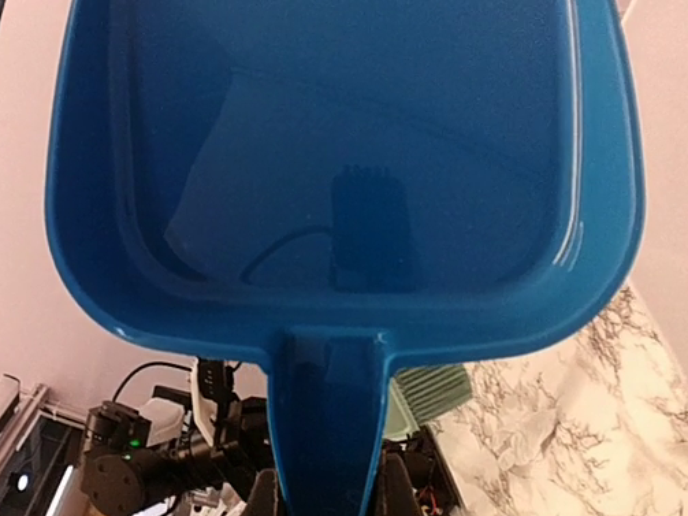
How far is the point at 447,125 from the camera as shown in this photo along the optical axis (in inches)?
4.09

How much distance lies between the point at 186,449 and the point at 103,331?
0.51m

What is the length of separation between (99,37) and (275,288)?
74mm

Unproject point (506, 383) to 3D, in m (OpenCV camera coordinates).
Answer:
(0.231, 0.177, 0.626)

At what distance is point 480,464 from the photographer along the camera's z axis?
0.61 meters

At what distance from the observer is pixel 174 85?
0.10 metres

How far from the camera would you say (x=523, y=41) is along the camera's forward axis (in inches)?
4.05

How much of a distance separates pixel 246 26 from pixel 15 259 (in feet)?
2.82

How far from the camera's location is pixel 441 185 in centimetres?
10.4

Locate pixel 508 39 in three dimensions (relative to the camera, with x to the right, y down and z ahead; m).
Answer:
(0.041, -0.053, 0.103)

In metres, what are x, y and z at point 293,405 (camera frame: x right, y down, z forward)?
(-0.009, 0.026, 0.079)

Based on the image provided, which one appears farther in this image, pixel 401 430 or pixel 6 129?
pixel 6 129

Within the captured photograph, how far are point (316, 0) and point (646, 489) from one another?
475 millimetres

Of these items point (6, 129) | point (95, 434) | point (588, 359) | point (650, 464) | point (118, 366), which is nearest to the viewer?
point (650, 464)

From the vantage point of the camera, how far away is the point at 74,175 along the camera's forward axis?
87 millimetres

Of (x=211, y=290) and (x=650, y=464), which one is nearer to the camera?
(x=211, y=290)

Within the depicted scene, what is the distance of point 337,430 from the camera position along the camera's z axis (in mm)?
80

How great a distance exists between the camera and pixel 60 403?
2.742 feet

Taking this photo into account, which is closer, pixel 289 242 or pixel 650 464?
pixel 289 242

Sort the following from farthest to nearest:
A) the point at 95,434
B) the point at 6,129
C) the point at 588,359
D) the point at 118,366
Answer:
the point at 118,366 → the point at 6,129 → the point at 588,359 → the point at 95,434

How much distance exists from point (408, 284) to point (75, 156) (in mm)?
78

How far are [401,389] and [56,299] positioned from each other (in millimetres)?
689

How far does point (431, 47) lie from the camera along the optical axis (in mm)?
103
